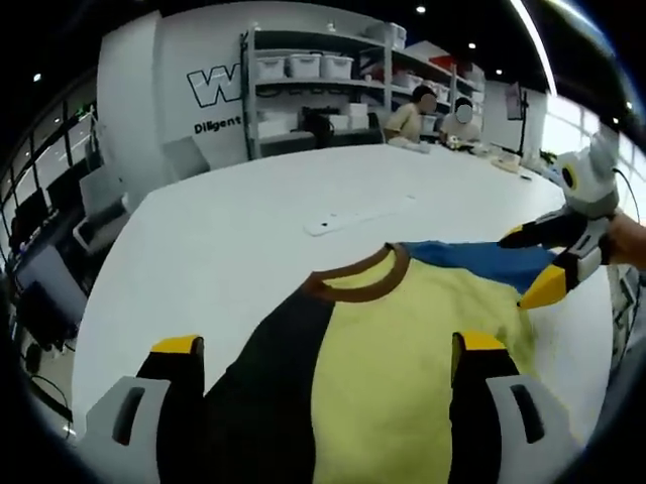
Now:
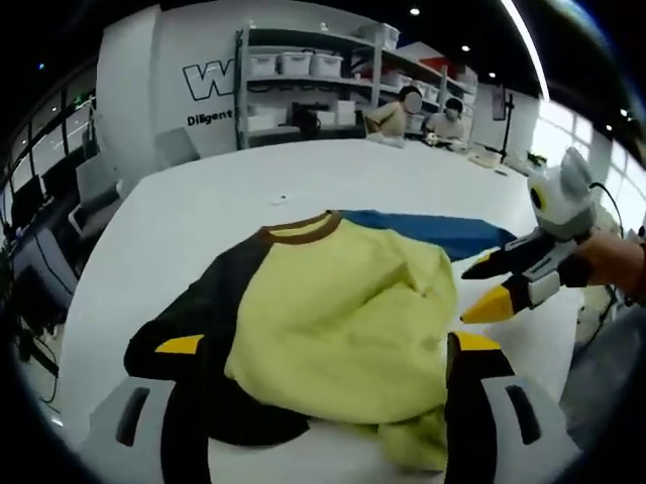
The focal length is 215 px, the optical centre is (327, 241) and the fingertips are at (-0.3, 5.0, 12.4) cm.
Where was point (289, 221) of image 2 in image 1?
[339, 256]
